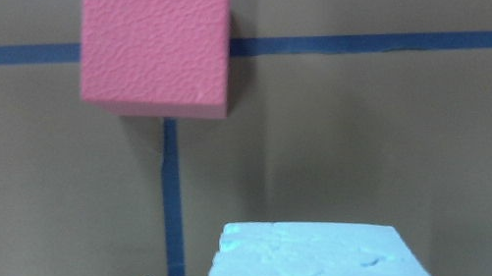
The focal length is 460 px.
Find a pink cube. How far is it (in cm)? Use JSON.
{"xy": [157, 32], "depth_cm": 19.4}
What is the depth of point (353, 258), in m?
0.128
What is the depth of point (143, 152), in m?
0.252
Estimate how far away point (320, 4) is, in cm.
25.7
